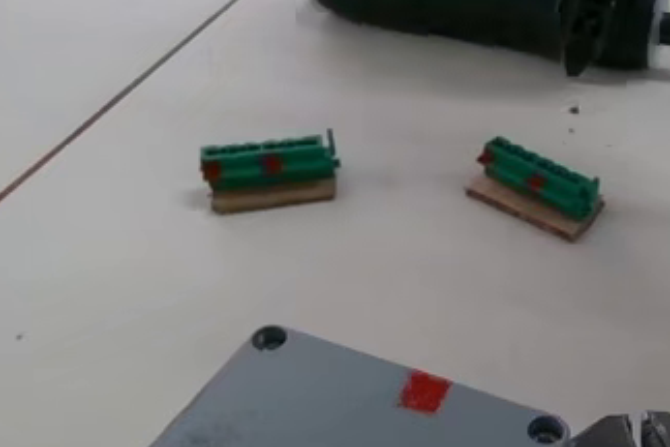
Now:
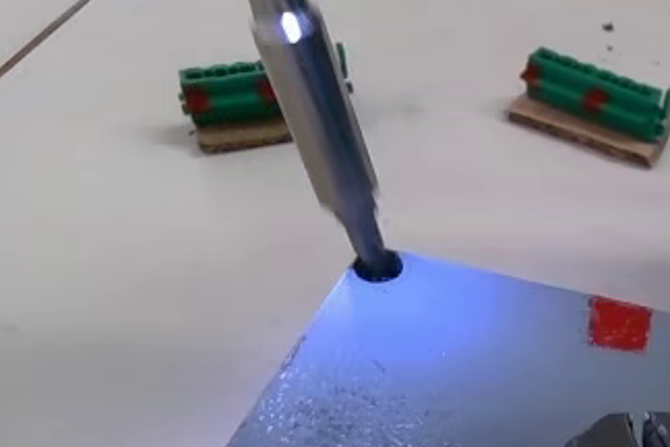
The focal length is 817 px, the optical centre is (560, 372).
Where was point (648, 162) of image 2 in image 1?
[572, 238]
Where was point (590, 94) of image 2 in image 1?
[530, 179]
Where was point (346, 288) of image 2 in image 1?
[243, 353]
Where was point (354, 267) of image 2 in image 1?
[253, 337]
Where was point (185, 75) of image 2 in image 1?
[205, 152]
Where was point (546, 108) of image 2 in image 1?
[498, 187]
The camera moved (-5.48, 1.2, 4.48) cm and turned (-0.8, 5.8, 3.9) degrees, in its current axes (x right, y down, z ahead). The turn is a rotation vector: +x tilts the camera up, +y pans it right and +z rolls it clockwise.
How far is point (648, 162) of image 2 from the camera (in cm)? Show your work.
Match in image 1: (572, 238)
Lens distortion: small
Corrected for the turn = (572, 238) rotated by (0.8, -5.8, -3.9) degrees = (479, 228)
Shift in x = 479 - 648 = -169 px
Pixels from centre = 479 - 560 = -81 px
Depth = (focal length · move right - pixels from centre · move ahead) / shift = (817 · (-5.48) - (-81) · 4.48) / (-169) = (-4477.16 - (-362.88)) / (-169) = -4114.28 / (-169) = 24.3 cm
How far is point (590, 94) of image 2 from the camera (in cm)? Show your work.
Match in image 1: (530, 179)
Lens distortion: small
Corrected for the turn = (530, 179) rotated by (0.8, -5.8, -3.9) degrees = (433, 170)
Shift in x = 433 - 590 = -157 px
Pixels from centre = 433 - 560 = -127 px
Depth = (focal length · move right - pixels from centre · move ahead) / shift = (817 · (-5.48) - (-127) · 4.48) / (-157) = (-4477.16 - (-568.96)) / (-157) = -3908.2 / (-157) = 24.9 cm
